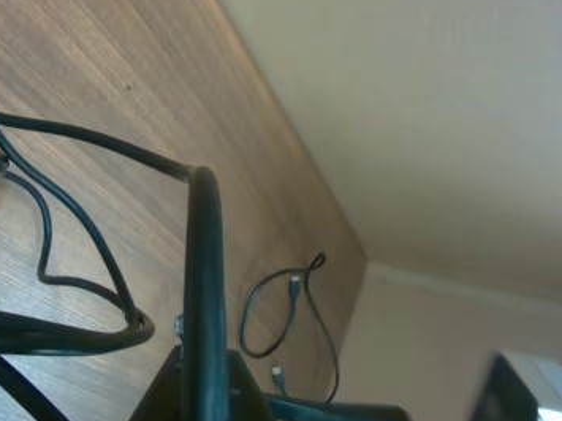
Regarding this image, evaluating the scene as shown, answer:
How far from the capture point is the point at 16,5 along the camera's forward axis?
1.100 feet

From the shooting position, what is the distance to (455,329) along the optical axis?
98.2cm

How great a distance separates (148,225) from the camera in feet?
1.614

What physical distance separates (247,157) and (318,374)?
0.479 meters

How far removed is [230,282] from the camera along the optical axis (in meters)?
0.639

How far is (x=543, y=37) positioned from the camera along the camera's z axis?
1.505ft

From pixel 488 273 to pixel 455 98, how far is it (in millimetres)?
454

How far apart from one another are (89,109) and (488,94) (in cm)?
39.1

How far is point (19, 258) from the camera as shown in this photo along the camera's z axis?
1.215ft

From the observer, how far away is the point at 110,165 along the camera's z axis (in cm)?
43.6

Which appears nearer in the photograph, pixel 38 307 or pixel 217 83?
pixel 38 307

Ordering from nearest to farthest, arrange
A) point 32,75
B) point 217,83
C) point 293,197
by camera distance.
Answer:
point 32,75 → point 217,83 → point 293,197

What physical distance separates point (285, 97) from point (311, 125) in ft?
0.205

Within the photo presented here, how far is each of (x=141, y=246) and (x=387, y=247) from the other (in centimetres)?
59.5

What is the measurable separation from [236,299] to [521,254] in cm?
45.0

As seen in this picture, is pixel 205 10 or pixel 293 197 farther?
pixel 293 197

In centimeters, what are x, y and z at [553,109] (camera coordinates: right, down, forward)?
(26.2, -9.9, 53.4)

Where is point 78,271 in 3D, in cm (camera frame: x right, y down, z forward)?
(-17.4, 5.2, 42.3)

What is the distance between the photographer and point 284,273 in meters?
0.763

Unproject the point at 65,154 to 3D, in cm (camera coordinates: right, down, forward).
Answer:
(-17.3, -4.5, 39.3)

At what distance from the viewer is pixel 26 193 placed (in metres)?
0.366

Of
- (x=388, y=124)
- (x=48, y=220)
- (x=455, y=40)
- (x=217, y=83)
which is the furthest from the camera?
(x=388, y=124)

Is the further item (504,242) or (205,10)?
(504,242)
